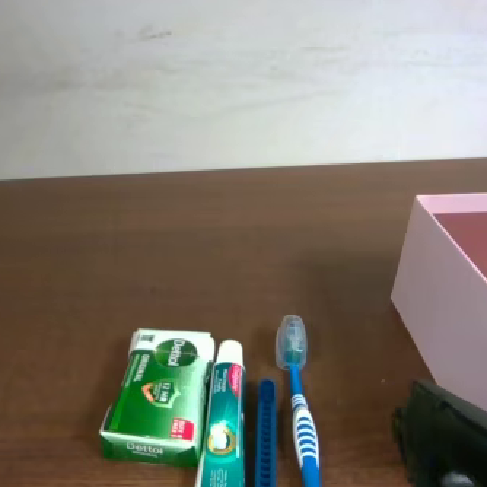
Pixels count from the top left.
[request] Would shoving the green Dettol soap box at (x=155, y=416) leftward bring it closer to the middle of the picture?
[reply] No.
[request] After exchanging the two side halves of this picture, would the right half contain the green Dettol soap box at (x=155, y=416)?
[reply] Yes.
